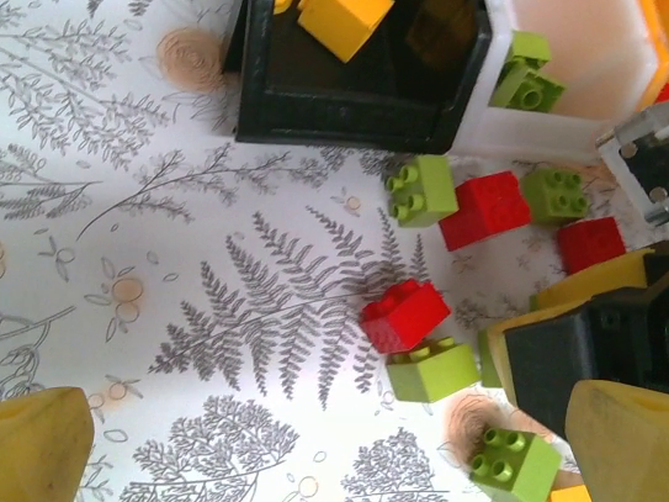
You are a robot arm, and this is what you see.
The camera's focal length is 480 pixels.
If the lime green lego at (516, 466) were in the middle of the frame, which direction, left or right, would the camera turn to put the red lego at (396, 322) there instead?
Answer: Left.
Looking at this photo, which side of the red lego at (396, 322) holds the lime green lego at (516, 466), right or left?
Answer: Right.
